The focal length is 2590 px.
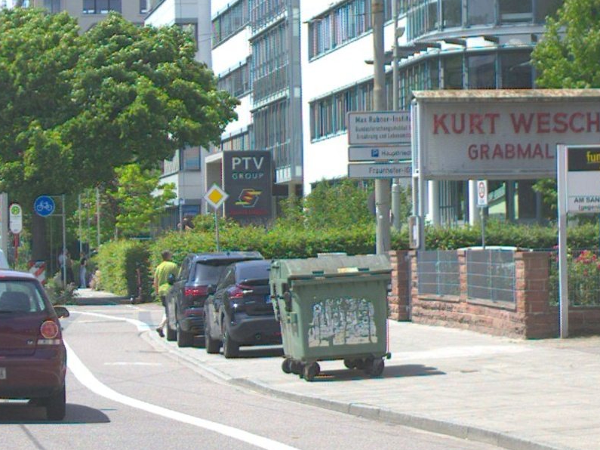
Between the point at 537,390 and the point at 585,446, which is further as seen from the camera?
the point at 537,390

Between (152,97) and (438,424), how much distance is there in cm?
5449

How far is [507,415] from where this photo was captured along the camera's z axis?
2329 centimetres

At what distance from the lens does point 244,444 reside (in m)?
21.0

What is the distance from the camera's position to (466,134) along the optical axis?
53.6 meters

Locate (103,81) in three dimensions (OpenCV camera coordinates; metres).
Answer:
(-5.93, -4.31, 78.16)

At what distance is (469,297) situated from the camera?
154 feet

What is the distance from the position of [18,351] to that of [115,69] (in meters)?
54.5

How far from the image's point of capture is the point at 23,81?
78.6 metres

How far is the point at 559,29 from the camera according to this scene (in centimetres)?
7467

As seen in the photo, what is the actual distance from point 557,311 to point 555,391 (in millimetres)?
13474

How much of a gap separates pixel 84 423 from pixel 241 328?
761 inches

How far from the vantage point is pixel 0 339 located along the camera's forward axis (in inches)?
943

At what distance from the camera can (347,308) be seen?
30849 millimetres

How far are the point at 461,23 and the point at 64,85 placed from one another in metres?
12.2

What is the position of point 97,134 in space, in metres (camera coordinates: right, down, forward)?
(-6.08, -2.70, 77.61)

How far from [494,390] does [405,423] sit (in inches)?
118

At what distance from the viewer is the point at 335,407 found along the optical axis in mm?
26228

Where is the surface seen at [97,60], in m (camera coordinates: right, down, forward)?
(-6.21, -5.00, 79.46)
